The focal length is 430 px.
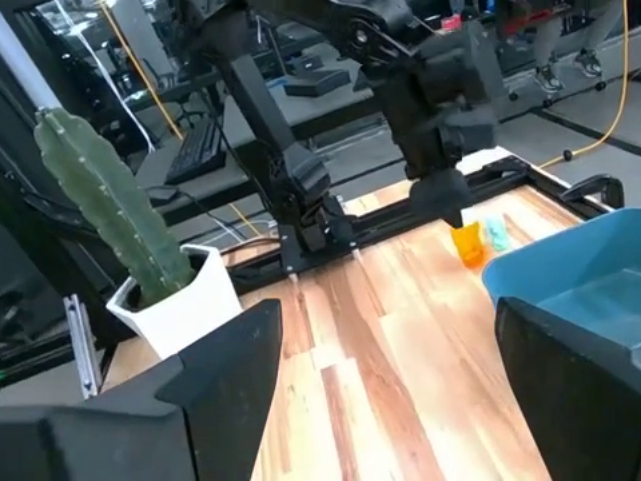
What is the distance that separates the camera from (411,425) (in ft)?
1.36

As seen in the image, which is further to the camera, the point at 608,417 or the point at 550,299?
the point at 550,299

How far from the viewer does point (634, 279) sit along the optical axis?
1.482 ft

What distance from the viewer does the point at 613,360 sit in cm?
6.6

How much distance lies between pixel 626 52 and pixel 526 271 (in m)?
3.62

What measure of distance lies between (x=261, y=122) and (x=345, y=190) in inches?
92.90

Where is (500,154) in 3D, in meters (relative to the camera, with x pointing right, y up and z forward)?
(0.345, 0.165, 0.804)

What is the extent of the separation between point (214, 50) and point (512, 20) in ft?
6.72

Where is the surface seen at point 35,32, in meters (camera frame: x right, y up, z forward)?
(-1.965, 1.436, 3.117)

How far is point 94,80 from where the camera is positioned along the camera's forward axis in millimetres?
3342

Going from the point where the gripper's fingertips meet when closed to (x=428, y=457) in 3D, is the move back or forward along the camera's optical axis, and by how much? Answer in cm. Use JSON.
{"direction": "forward", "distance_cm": 27.6}

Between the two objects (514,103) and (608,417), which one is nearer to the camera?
(608,417)

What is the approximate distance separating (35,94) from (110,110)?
0.59 m

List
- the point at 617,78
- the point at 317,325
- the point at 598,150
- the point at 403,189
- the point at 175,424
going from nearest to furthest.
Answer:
1. the point at 175,424
2. the point at 317,325
3. the point at 403,189
4. the point at 598,150
5. the point at 617,78

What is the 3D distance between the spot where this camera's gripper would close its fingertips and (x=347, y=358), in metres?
0.43

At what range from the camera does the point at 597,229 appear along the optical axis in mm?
447

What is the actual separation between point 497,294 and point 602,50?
3843mm

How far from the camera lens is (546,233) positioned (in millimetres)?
576

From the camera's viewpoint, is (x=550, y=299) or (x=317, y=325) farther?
(x=317, y=325)

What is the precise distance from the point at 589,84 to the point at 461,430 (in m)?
3.52

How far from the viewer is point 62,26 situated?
3163mm

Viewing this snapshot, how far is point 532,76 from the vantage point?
3268 millimetres

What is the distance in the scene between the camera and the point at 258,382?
3.47 inches

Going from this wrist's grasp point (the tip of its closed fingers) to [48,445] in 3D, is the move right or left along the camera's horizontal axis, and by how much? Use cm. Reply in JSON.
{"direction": "left", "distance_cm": 4.1}

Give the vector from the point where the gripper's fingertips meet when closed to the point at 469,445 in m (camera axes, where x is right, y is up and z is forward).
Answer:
(0.115, -0.166, 0.271)

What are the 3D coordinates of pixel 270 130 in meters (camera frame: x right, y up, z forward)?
(-0.068, 0.153, 0.607)

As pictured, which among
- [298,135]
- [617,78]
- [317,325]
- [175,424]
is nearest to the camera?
[175,424]
